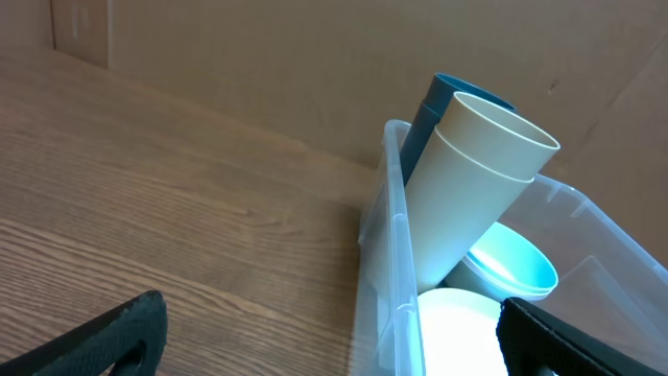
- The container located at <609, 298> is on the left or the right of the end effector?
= right
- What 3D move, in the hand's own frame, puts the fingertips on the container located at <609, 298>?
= 286 mm to the right; 184 mm down; 194 mm forward.
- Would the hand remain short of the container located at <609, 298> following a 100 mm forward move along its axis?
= Yes.
